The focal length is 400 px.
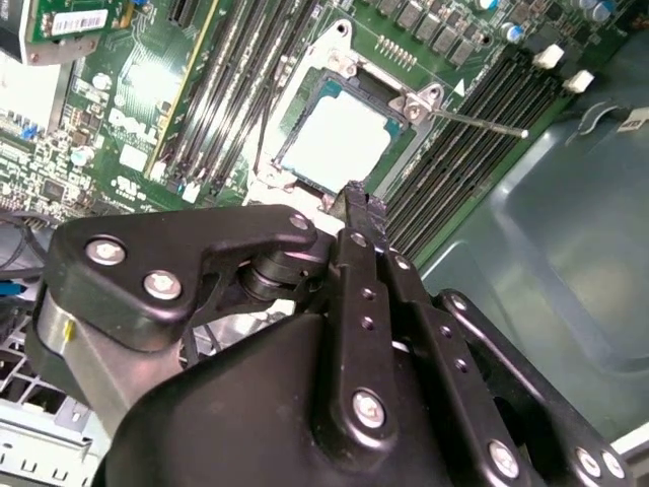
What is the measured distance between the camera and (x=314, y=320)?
0.284 ft

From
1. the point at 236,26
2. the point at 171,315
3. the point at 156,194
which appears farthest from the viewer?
the point at 156,194

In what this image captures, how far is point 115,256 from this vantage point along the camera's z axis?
69 mm

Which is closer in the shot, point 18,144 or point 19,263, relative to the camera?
point 18,144

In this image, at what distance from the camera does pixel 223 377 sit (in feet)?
0.207

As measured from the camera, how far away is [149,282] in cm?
6.8

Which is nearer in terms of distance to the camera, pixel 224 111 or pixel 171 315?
pixel 171 315

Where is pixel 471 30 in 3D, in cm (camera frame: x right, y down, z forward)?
(7.0, -9.9, 18.8)

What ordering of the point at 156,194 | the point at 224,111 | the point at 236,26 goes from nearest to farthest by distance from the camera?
the point at 236,26
the point at 224,111
the point at 156,194

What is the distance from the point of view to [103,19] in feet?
0.534

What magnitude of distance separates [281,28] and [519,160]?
14.5 centimetres

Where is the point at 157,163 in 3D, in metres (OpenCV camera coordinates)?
(-0.084, -0.040, 0.205)

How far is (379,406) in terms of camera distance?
0.209 ft

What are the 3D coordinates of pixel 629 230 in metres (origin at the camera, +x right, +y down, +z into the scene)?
(0.116, -0.004, 0.151)

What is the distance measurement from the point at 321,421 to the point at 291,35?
180mm

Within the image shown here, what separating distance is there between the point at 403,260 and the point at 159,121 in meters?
0.158

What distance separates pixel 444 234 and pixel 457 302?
13.9cm

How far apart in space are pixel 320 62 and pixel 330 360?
0.544 feet

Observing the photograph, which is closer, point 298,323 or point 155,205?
point 298,323

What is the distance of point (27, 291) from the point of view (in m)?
0.281

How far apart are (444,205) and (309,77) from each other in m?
0.106

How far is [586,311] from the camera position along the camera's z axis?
15.1 cm

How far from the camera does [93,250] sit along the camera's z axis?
0.224 ft
